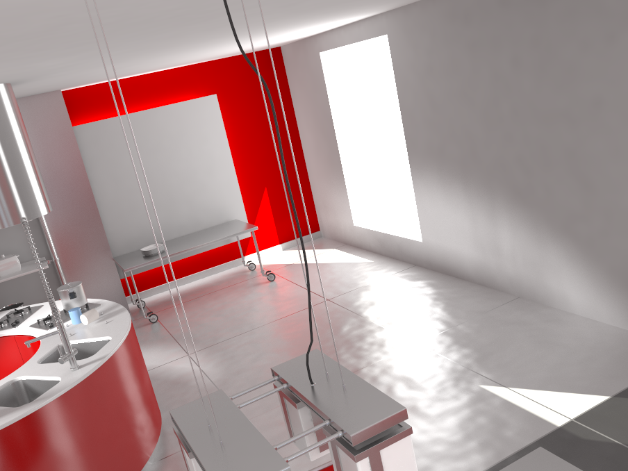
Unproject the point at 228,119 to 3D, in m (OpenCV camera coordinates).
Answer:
(-1.08, -1.47, 7.79)

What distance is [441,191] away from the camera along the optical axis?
589 centimetres

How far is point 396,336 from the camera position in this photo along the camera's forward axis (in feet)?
16.8

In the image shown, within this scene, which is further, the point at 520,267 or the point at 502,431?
the point at 520,267

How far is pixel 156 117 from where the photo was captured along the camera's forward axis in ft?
23.2

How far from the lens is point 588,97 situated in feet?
13.7

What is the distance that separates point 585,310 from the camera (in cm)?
475

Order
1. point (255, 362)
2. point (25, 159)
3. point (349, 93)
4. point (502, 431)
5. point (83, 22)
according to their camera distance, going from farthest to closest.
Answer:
point (349, 93)
point (255, 362)
point (25, 159)
point (502, 431)
point (83, 22)

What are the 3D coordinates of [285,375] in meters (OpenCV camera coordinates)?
(-0.05, 0.25, 1.11)

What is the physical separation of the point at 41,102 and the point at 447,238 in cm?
443

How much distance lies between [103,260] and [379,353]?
3643 millimetres

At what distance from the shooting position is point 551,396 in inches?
152

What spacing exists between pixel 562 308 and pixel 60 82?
15.3 feet

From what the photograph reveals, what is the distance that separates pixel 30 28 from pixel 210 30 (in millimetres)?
1745

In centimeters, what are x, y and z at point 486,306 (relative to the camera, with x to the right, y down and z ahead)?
(149, 61, 533)

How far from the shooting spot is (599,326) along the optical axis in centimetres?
459

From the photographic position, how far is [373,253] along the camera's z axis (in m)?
7.42

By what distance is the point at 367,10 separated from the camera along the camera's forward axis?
5150 mm

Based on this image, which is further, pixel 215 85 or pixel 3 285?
pixel 215 85

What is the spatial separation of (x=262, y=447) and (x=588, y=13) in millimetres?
3965

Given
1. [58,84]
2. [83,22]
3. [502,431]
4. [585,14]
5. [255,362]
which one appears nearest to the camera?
[83,22]

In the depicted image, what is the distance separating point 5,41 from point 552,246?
4018 millimetres
